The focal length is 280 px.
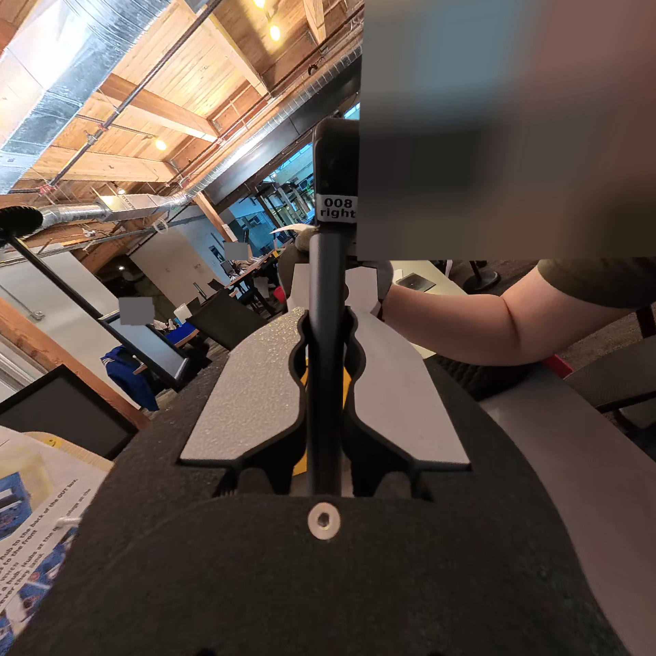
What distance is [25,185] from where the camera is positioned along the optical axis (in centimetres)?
322.3

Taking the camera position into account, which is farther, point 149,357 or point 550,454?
point 149,357

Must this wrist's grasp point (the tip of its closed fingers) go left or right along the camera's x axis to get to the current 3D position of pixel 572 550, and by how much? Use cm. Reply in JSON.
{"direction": "right", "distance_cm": 4.5}

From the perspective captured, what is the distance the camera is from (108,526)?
0.05m

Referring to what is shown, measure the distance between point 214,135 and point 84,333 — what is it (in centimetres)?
411.3

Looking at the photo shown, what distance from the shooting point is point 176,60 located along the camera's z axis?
3.48 metres

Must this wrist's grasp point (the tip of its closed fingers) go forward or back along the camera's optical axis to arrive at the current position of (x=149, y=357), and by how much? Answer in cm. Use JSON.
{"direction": "forward", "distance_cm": 77.2}

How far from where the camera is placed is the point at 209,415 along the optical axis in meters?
0.07

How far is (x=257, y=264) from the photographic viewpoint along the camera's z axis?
4.45 metres

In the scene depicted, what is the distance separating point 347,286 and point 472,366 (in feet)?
1.10

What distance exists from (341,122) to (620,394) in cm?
53.3

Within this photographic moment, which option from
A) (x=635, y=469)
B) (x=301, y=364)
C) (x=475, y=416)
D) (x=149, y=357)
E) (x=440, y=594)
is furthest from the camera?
(x=149, y=357)

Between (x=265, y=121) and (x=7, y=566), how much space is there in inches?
241.50

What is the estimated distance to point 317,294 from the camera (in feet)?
0.35

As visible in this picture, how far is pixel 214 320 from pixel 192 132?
14.798 ft

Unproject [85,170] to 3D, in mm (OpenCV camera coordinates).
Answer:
(-3266, -2127, 3713)

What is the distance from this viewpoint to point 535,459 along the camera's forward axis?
30.8 cm

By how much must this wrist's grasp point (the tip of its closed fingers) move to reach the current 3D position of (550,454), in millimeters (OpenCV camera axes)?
(247, 148, 159)

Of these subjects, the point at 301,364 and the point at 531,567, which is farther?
the point at 301,364

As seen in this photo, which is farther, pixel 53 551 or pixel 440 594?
pixel 53 551

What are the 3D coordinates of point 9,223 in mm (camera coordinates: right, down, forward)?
(-1718, -565, 1484)

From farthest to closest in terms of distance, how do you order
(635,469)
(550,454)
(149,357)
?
(149,357)
(550,454)
(635,469)

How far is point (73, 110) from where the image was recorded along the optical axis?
6.790 ft

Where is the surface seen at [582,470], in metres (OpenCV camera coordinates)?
(0.257, 0.144, 0.278)

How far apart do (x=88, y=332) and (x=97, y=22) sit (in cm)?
440.2

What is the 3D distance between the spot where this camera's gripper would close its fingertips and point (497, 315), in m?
0.31

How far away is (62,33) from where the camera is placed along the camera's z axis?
5.422 feet
